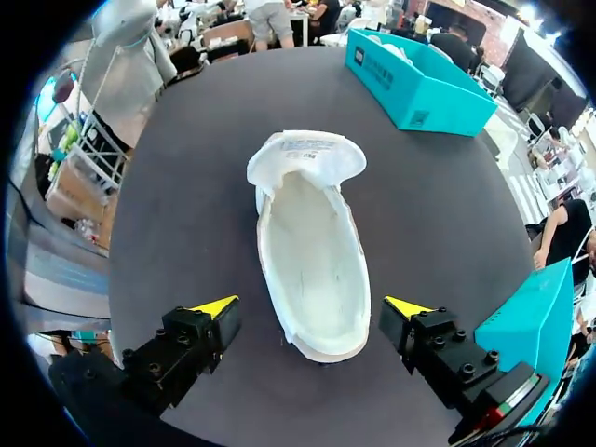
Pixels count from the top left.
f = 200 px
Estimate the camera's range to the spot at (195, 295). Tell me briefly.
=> Somewhere near 22.6 centimetres.
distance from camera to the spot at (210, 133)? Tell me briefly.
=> About 32.9 centimetres.
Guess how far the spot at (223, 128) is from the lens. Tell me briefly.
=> The depth is 33.4 centimetres.
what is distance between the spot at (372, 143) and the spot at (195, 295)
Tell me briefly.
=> The distance is about 38.1 centimetres.
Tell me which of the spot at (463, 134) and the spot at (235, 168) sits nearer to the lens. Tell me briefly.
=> Pretty sure it's the spot at (235, 168).
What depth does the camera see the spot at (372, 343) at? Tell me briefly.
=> Roughly 21.4 centimetres.
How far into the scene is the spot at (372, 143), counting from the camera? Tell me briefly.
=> Around 32.3 centimetres.
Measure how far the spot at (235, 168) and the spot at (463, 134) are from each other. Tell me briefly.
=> Around 55.6 centimetres, point to point.
